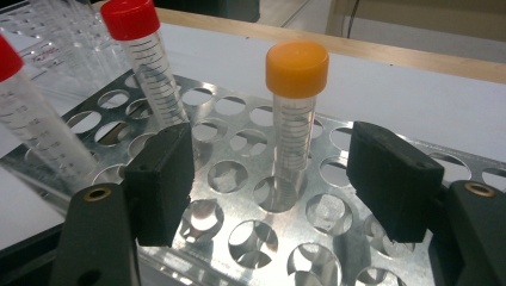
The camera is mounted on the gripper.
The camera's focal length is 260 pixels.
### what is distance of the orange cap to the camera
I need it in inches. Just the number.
3.3

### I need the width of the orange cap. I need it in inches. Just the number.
0.8

